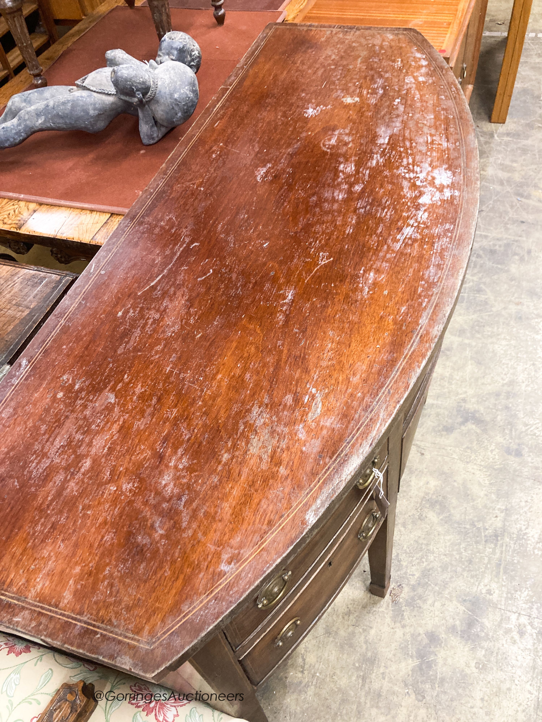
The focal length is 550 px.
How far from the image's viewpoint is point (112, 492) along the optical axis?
72 centimetres

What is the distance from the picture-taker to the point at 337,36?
1.44 meters

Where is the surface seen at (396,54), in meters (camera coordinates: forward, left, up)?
(1.35, -0.31, 0.75)

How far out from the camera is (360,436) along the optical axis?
28.5 inches

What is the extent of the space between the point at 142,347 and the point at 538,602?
119cm

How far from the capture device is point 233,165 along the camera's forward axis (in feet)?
3.77

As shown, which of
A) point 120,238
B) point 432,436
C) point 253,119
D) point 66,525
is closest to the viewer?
point 66,525

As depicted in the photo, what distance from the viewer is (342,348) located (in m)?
0.81

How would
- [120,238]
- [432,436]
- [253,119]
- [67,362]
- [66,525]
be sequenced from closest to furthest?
[66,525], [67,362], [120,238], [253,119], [432,436]

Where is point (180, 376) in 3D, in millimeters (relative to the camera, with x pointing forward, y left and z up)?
(825, 134, -24)

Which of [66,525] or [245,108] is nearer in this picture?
[66,525]

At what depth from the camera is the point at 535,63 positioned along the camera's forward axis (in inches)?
111

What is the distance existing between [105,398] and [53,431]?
85mm

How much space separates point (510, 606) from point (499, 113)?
7.05 ft

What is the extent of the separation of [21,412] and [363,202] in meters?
0.68

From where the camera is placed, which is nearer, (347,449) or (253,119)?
(347,449)

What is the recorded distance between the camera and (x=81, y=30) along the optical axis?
7.16 feet

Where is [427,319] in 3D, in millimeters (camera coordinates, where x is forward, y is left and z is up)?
(833, -235, 63)

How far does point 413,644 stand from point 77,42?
2.27 m

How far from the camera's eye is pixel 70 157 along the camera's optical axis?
1.55m

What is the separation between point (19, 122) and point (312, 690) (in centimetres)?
164

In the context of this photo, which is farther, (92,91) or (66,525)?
(92,91)

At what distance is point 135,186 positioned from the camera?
1.44 metres
